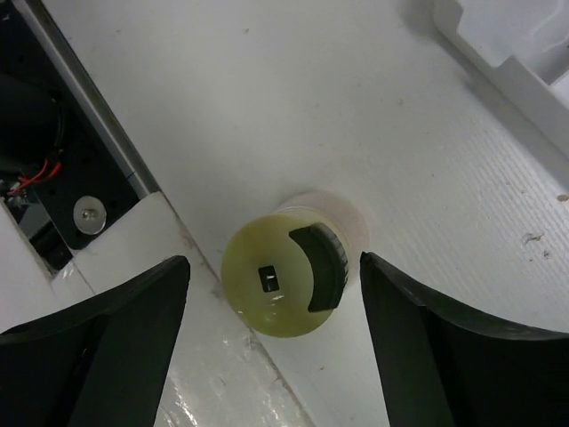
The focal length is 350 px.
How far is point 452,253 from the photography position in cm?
21.2

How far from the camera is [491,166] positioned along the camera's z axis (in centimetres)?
20.4

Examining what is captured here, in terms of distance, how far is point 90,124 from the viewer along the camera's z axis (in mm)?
264

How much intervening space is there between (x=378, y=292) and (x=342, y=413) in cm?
15.7

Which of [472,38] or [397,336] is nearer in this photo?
[397,336]

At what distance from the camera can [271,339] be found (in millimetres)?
243

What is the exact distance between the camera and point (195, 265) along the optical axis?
253mm

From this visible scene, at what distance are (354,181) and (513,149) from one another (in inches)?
3.64

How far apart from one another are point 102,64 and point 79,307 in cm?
23.6

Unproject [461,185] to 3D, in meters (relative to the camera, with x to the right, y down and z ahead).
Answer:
(0.105, -0.018, 0.209)

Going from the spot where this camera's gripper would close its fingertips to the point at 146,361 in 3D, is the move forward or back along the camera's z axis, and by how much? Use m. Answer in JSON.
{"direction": "back", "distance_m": 0.045}

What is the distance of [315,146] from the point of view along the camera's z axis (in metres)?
0.228

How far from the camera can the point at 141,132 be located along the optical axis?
0.846 feet

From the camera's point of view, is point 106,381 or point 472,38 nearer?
point 106,381

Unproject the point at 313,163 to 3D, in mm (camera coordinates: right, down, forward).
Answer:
(18, -34, 229)

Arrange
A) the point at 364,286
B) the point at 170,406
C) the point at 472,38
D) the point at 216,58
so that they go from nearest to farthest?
the point at 364,286, the point at 472,38, the point at 216,58, the point at 170,406

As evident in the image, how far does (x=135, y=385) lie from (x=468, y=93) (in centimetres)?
21.9

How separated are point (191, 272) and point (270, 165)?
0.314 feet

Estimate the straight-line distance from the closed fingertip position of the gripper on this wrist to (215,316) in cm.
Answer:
12.1

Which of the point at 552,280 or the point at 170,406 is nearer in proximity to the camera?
the point at 552,280

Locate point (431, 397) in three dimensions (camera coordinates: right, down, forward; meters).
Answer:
(0.032, 0.040, 0.076)

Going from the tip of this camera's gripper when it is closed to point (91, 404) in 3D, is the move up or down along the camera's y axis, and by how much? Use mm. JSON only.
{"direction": "down", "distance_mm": 22}

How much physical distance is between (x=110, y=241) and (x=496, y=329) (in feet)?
0.871

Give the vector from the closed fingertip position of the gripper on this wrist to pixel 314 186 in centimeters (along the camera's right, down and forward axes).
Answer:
(2.3, -3.9, 8.1)

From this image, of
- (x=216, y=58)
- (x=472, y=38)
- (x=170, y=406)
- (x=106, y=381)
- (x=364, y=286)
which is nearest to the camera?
(x=106, y=381)

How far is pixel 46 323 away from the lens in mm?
78

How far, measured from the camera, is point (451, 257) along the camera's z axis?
21.2cm
